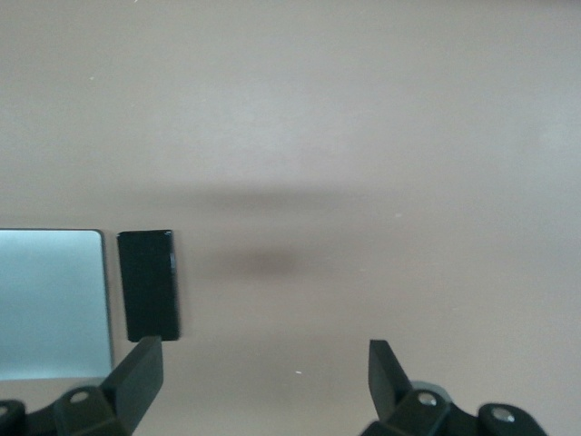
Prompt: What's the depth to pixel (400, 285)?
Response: Close to 52.1 centimetres.

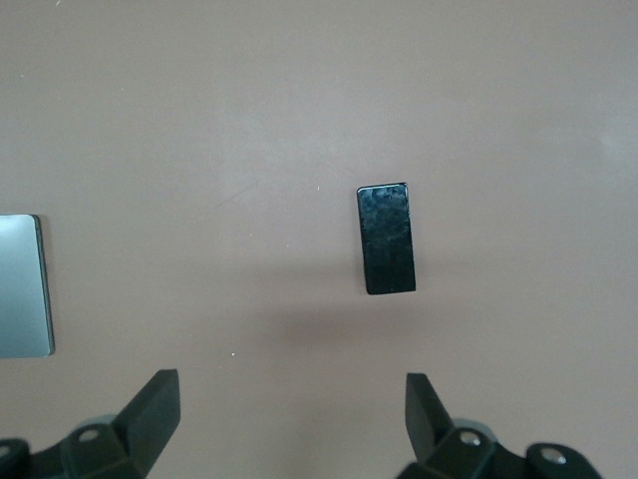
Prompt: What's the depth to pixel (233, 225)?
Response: Close to 56.1 centimetres.

